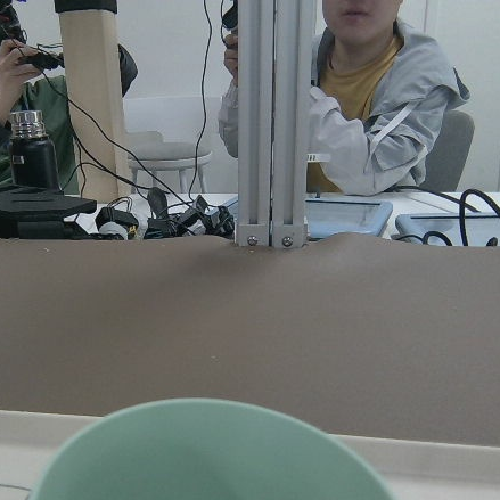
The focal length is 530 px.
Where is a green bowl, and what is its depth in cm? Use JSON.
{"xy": [180, 472], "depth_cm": 16.9}
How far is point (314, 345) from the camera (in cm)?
34.2
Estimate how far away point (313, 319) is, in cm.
37.6
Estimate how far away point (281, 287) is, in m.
0.429
